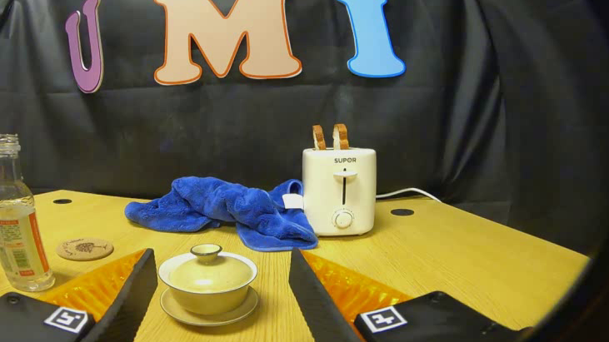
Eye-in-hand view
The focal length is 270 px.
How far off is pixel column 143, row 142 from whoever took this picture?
Estimated at 0.616 metres.
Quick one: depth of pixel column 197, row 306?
Estimated at 0.191 metres.
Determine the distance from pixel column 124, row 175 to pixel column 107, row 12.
Looks like 0.593 metres.
